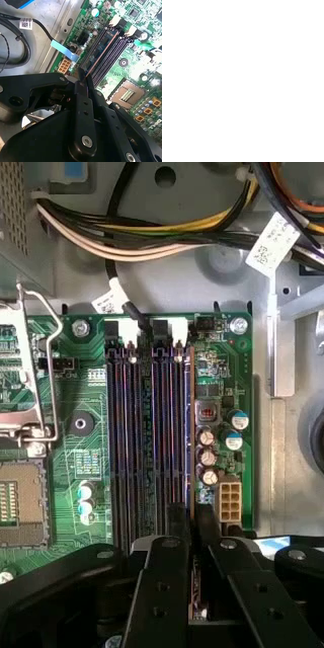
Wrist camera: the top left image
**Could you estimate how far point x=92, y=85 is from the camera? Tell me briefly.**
Estimated at 13.8 cm.

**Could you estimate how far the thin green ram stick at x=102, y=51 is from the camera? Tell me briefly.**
Estimated at 16.4 cm.

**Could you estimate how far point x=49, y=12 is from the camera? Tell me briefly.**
Estimated at 16.2 cm.

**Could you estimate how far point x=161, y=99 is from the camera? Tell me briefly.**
Estimated at 20.8 cm.

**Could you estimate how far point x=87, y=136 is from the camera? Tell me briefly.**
Estimated at 6.5 cm.

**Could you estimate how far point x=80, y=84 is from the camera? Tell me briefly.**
Estimated at 12.2 cm.

